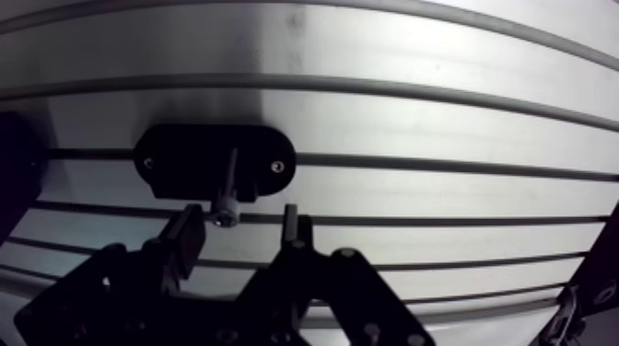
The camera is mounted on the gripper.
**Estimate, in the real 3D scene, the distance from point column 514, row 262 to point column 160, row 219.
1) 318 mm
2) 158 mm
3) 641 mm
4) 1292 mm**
1

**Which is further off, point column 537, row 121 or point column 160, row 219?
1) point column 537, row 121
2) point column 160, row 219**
2

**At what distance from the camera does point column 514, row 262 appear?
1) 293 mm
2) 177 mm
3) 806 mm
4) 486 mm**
1

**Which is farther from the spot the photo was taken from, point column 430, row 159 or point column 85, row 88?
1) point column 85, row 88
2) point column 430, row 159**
2

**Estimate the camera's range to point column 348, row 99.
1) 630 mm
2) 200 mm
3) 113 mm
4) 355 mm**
2

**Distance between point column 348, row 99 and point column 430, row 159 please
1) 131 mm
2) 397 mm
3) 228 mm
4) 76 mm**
4

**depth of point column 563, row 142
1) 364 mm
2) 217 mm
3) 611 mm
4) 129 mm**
2

